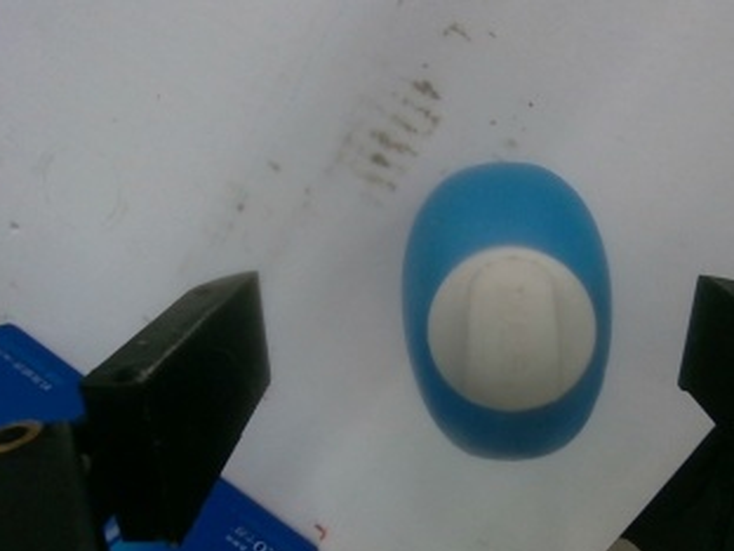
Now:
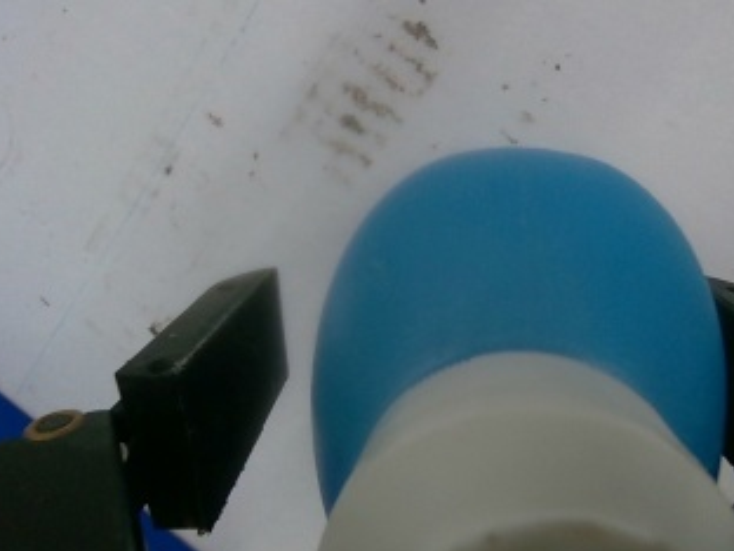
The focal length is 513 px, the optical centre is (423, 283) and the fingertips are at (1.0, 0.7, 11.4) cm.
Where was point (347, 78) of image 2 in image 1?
[373, 126]
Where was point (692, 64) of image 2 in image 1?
[631, 93]
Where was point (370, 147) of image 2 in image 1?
[395, 175]
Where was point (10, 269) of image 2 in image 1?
[119, 296]
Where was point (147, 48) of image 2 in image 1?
[220, 118]
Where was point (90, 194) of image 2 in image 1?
[180, 231]
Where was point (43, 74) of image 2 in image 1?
[143, 144]
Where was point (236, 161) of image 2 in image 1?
[292, 196]
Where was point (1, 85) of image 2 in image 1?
[111, 156]
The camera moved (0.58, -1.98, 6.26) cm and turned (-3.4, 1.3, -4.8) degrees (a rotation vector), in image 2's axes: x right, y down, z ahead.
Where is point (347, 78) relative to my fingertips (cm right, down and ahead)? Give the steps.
Match in image 1: (373, 126)
Lens distortion: small
Corrected for the turn = (373, 126) rotated by (3.4, -1.3, 4.8) degrees = (375, 87)
Shift in x = 375 - 347 = 28 px
Pixels from centre = 375 - 423 = -48 px
Depth = (focal length * move right - pixels from centre * move ahead) / shift = (513 * 0.58 - (-48) * 6.26) / 28 = (297.54 - (-300.48)) / 28 = 598.02 / 28 = 21.4 cm
Right of the camera = (x - centre x) * depth / focal length = (347 - 423) * 21.4 / 513 = -3.2 cm
Down from the camera = (y - centre y) * depth / focal length = (78 - 283) * 21.4 / 513 = -8.6 cm
From the fingertips = (right, down, depth) - fingertips = (-3.2, -8.6, 21.4) - (1.0, 0.7, 11.4) = (-4.2, -9.3, 10.0) cm
Would the fingertips close on that exact spot? no
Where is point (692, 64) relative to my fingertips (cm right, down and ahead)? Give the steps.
Match in image 1: (631, 93)
Lens distortion: small
Corrected for the turn = (631, 93) rotated by (3.4, -1.3, 4.8) degrees = (639, 78)
Shift in x = 639 - 692 = -53 px
Pixels from centre = 639 - 423 = 216 px
Depth = (focal length * move right - pixels from centre * move ahead) / shift = (513 * 0.58 - 216 * 6.26) / (-53) = (297.54 - 1352.16) / (-53) = -1054.62 / (-53) = 19.9 cm
Right of the camera = (x - centre x) * depth / focal length = (692 - 423) * 19.9 / 513 = 10.4 cm
Down from the camera = (y - centre y) * depth / focal length = (64 - 283) * 19.9 / 513 = -8.5 cm
From the fingertips = (right, down, depth) - fingertips = (10.4, -8.5, 19.9) - (1.0, 0.7, 11.4) = (9.4, -9.2, 8.5) cm
Would the fingertips close on that exact spot? no
